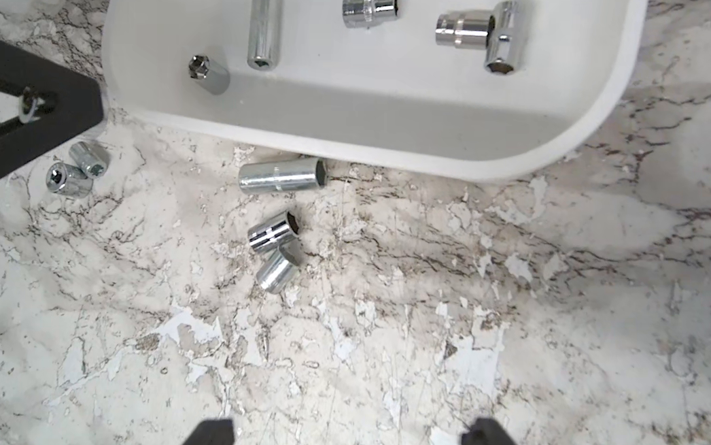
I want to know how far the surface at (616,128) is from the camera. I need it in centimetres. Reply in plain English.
The estimated depth of the surface at (616,128) from the camera is 21.1 centimetres.
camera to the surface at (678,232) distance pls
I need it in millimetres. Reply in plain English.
In camera coordinates, the surface at (678,232) has a depth of 200 millimetres.
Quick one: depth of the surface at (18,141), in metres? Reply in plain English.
The surface at (18,141) has a depth from the camera of 0.129 metres.
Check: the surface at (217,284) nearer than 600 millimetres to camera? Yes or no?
Yes.
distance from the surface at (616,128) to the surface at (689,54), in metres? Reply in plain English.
The straight-line distance between the surface at (616,128) and the surface at (689,54) is 0.042 metres.
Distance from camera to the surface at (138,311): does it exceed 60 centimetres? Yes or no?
No.
